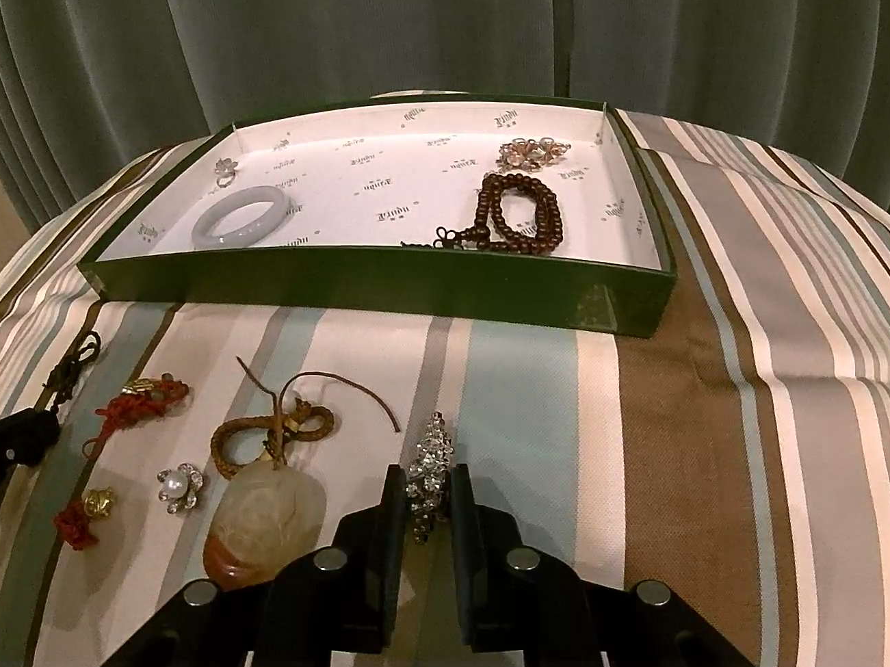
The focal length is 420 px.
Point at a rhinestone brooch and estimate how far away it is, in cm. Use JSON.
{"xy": [430, 471], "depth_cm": 12.6}
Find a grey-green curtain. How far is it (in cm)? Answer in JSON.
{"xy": [429, 16], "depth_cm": 46.3}
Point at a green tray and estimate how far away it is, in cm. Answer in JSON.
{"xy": [388, 279], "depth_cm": 16.2}
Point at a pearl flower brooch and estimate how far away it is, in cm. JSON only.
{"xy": [180, 486], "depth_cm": 13.3}
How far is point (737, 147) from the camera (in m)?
0.319
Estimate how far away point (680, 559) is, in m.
0.105
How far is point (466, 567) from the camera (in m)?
0.080
